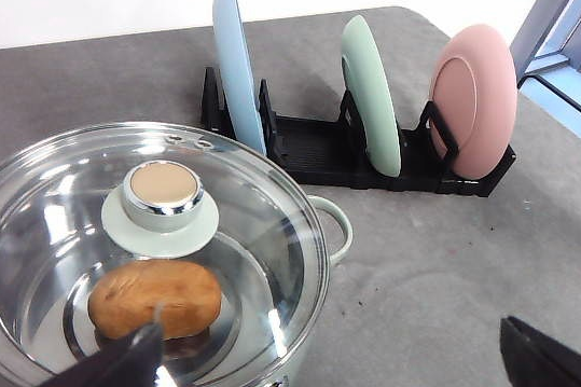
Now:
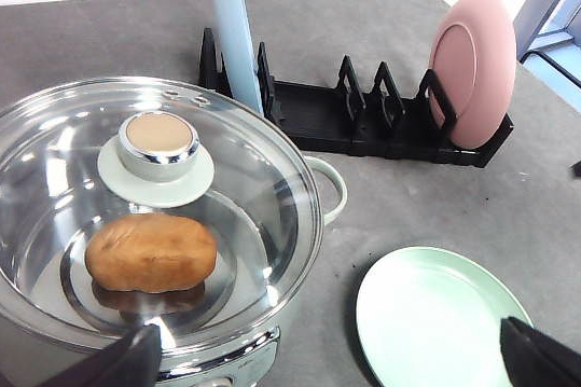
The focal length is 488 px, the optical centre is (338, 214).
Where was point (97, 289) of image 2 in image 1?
[100, 339]
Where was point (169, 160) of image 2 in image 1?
[174, 211]
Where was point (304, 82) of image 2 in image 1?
[305, 116]
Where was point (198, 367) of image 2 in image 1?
out of view
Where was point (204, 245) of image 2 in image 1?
[208, 290]
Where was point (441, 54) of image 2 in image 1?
[441, 86]
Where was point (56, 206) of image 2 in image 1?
[57, 254]
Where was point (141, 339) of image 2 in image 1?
on the gripper
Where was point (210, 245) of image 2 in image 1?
[215, 290]
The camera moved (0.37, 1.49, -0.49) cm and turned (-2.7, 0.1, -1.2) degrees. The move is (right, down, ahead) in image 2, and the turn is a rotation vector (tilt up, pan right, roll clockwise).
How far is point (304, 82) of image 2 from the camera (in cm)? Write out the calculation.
Same point in image 1: (305, 116)
Lens distortion: small
With the camera's turn undone = (305, 116) rotated by (2.7, -0.1, 1.2) degrees = (306, 91)
Disparity in y = 91 - 82 = 9 px, too small to triangulate
Estimated depth ~ 73.8 cm
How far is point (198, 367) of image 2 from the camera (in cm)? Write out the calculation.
Same point in image 1: out of view, so can't triangulate
Estimated depth ~ 29.2 cm
